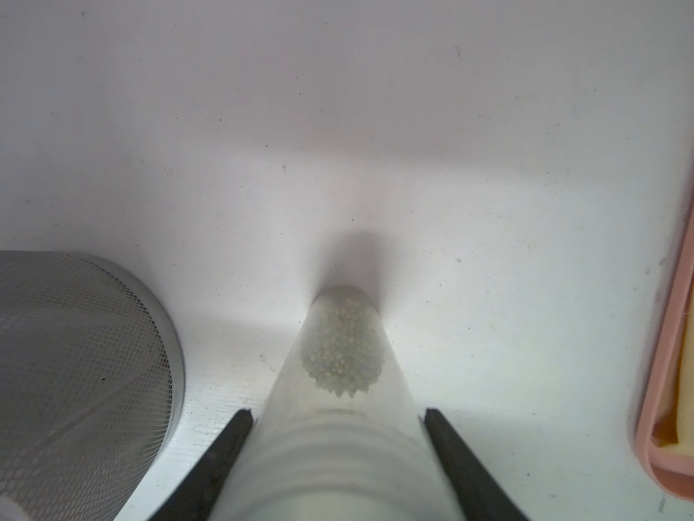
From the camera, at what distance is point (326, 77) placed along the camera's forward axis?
0.219 metres

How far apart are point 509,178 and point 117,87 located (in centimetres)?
30.8

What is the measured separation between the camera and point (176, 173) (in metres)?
0.221

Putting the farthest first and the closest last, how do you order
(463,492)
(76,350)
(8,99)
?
(8,99) > (76,350) > (463,492)

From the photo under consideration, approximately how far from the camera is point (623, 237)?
0.226 m

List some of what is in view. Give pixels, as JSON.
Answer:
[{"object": "clear tube", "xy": [337, 451]}]

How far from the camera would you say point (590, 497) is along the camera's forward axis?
237 millimetres

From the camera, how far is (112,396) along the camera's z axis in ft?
0.524

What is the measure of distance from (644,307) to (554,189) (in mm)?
108

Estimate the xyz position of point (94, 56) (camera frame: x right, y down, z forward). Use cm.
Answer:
(-19.6, -14.7, 21.7)

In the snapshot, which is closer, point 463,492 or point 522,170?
point 463,492

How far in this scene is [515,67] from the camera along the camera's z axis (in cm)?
22.1

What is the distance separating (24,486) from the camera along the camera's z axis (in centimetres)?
11.1

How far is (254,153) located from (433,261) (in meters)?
0.157

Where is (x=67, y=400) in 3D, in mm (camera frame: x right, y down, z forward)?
(-133, 62, 134)

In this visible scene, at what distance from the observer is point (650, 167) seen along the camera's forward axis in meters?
0.224

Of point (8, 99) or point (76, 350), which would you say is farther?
point (8, 99)

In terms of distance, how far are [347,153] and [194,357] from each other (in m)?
0.193
